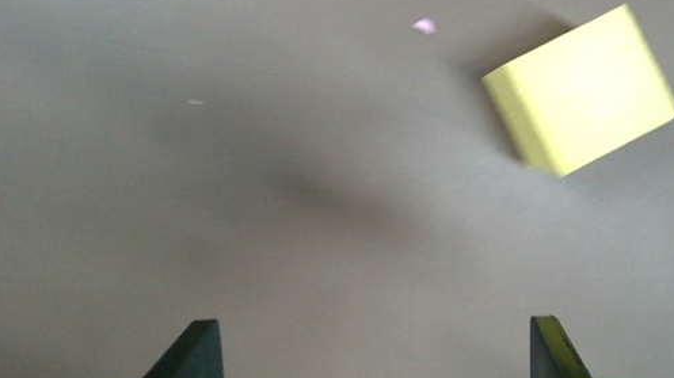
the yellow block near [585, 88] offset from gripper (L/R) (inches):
3.7 to the right
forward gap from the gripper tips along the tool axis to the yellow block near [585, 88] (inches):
3.7
